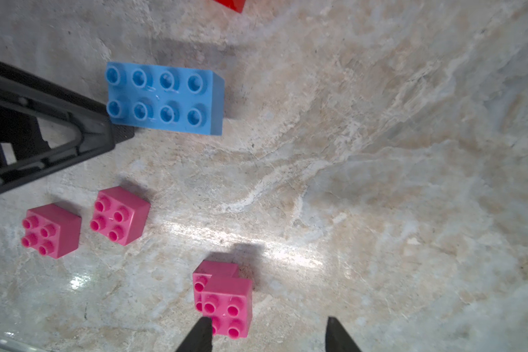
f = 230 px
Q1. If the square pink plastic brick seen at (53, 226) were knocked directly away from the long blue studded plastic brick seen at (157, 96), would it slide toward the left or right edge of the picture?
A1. Left.

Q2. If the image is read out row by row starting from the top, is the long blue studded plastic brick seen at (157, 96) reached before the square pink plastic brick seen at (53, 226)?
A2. Yes.

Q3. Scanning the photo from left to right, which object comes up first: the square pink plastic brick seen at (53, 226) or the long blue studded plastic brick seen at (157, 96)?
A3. The square pink plastic brick.

